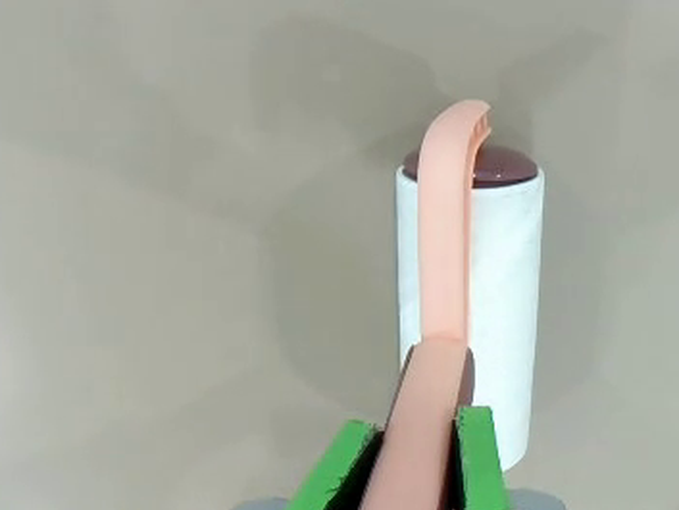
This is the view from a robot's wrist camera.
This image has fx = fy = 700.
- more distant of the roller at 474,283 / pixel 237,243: pixel 237,243
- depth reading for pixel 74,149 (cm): 22.8
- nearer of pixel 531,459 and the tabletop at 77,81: tabletop at 77,81
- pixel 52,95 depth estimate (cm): 22.1
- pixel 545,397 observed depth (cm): 26.0
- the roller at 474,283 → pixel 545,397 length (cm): 9.4
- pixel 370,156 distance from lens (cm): 22.8
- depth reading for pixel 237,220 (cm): 23.7
